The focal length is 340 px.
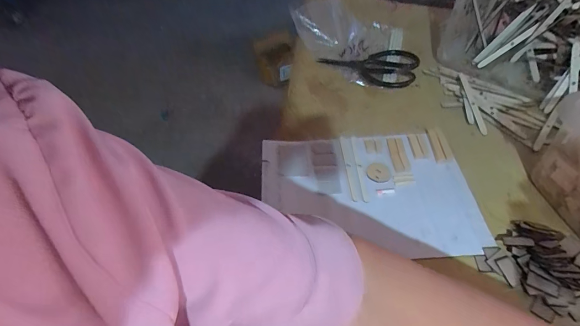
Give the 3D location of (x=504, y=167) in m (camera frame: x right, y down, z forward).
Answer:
(0.307, 0.006, 0.487)

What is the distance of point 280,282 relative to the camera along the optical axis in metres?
0.215

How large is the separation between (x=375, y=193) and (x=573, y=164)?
0.739ft

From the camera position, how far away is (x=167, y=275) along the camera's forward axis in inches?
7.06

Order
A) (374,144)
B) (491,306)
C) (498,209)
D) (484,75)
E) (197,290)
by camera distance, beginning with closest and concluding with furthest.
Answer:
(197,290) < (491,306) < (498,209) < (374,144) < (484,75)

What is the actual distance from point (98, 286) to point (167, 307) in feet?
0.123

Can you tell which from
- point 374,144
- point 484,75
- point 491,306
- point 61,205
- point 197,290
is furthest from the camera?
point 484,75

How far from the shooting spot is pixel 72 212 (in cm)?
15.8

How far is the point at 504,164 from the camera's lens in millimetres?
489

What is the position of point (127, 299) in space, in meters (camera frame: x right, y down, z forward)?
(-0.082, 0.069, 0.172)

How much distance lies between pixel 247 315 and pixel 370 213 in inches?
10.22

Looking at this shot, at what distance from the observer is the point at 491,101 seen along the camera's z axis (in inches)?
22.68

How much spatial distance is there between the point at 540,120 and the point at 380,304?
48.9 centimetres

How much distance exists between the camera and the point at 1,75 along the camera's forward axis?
17.4 centimetres

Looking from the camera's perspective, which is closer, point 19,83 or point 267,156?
point 19,83

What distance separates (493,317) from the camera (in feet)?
0.805

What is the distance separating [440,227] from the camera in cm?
42.3

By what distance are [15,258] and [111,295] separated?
4.5cm

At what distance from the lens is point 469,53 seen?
2.262 feet

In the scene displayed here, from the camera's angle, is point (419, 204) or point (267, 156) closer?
point (419, 204)

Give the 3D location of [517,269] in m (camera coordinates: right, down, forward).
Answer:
(0.257, 0.121, 0.383)

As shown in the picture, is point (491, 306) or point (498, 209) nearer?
point (491, 306)

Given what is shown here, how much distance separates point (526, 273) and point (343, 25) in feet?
2.577
